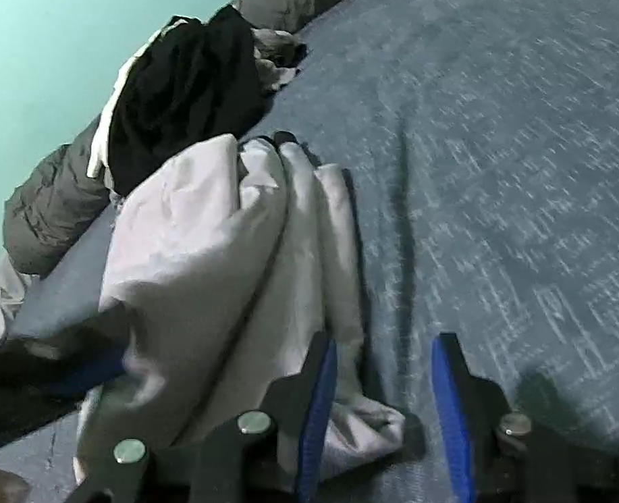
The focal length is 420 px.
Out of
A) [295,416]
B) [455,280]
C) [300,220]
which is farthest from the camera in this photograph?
[300,220]

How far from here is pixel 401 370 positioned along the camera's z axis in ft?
0.620

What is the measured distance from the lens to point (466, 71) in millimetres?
319

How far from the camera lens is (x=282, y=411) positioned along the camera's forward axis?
0.090 m

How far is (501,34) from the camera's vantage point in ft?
1.051

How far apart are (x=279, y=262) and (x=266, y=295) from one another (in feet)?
0.074

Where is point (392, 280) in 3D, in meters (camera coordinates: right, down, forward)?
(0.046, 0.016, 0.227)

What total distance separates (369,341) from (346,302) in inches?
1.13

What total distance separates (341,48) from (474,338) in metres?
0.523

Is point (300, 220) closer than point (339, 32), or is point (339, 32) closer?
point (300, 220)

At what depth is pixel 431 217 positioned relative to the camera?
0.783ft

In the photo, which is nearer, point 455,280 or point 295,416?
point 295,416

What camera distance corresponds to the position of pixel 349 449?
14.8 cm

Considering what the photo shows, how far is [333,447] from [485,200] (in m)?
0.156

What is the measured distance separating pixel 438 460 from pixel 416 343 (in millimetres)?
61

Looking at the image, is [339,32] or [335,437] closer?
[335,437]

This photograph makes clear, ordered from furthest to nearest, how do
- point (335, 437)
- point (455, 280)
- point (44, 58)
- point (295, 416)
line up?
point (44, 58) → point (455, 280) → point (335, 437) → point (295, 416)

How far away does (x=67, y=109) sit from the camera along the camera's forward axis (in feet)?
4.079

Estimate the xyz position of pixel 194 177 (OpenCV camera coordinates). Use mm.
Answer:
(-86, -53, 296)

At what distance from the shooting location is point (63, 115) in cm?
125.3

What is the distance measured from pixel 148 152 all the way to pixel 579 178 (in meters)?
0.629

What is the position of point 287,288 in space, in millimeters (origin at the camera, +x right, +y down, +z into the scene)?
(-12, 20, 228)

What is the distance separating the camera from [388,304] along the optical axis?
21.9 centimetres
